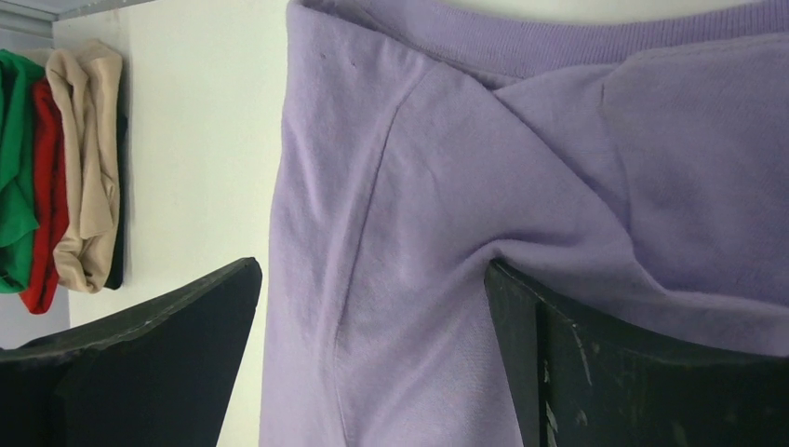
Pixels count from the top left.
> Does the ribbed neckband fall outside a 40 mm radius around the gripper's fingertips? Return a boolean.
True
> To be centred horizontally in the shot, must the cloth at (20,70) move to the right or to the left?
Right.
> depth relative to the camera, the lavender t-shirt at (570,149) vs the cloth at (20,70): farther or closer?
Closer.
> If the gripper wants to line up with the lavender t-shirt at (570,149), which way should it move laterally?
Right.
> If the robot picked up the ribbed neckband, which way would it have to carry it in the image to reach the lavender t-shirt at (570,149), down or up?
Down.
> Within the camera frame, is the cloth at (20,70) situated up or down from the lavender t-shirt at (570,149)?
Up.
